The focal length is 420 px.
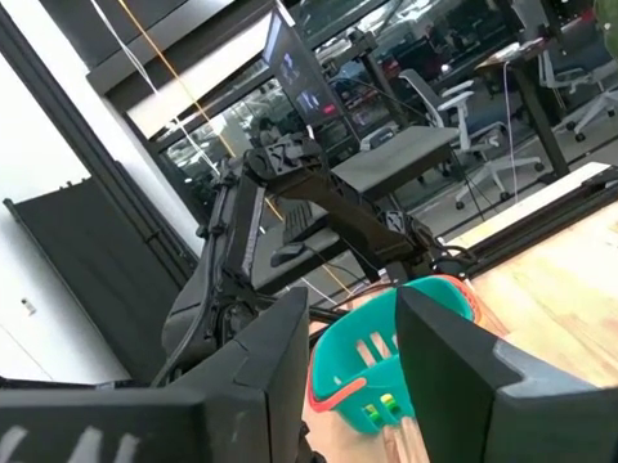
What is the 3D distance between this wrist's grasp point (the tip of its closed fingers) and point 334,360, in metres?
0.523

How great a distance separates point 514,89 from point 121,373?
3486mm

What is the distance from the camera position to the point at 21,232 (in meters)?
2.978

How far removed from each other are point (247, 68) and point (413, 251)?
10.670 ft

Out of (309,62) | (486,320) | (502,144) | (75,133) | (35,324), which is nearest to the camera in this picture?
(486,320)

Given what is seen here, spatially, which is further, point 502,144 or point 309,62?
point 502,144

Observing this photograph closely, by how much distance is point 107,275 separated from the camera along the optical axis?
306.8 centimetres

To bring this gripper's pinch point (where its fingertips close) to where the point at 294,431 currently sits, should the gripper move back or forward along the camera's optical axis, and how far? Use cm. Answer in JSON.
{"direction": "back", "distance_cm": 2.8}

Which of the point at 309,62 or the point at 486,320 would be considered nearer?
the point at 486,320

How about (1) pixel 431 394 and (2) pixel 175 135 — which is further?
(2) pixel 175 135

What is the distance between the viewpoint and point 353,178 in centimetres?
132.4

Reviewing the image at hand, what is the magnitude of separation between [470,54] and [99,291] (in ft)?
11.351

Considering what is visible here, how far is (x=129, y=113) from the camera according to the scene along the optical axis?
361.6 centimetres

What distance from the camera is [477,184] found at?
130.46 inches

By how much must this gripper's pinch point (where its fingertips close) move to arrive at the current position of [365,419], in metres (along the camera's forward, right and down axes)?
(0.396, 0.055, 0.211)

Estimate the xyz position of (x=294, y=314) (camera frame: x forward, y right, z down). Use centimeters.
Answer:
(8.5, -0.3, 1.7)

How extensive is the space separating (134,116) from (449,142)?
3227 mm

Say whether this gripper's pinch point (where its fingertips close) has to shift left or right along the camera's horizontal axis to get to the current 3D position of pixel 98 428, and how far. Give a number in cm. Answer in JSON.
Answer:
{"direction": "left", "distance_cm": 3.1}

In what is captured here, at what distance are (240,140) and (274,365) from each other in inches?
147.45

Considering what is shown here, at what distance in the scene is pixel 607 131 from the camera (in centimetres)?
295.5

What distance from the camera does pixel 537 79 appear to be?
9.369ft

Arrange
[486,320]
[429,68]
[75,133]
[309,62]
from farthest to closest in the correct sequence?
[429,68]
[309,62]
[75,133]
[486,320]

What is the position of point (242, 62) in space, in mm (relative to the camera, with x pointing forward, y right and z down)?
(3536, -559, -1433)

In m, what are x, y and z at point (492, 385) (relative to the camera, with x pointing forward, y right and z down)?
(0.060, 0.027, 0.022)

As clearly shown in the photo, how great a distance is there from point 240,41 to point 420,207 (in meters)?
2.075

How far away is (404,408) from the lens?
1.637 feet

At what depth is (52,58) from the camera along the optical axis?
11.349ft
